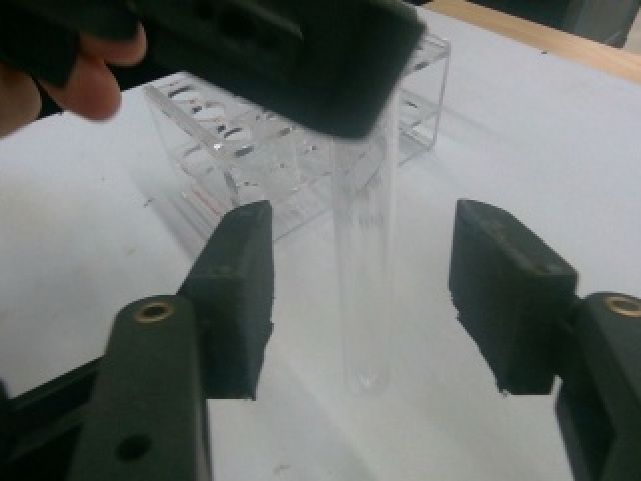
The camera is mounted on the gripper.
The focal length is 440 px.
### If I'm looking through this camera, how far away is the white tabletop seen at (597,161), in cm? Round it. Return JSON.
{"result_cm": 28}

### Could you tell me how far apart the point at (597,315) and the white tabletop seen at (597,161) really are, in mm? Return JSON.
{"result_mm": 265}

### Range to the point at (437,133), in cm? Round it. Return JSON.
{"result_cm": 29}

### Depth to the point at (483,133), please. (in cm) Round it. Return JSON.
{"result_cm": 31}

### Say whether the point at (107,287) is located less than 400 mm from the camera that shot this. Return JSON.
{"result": true}

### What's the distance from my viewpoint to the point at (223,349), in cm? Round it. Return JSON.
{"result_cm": 8}

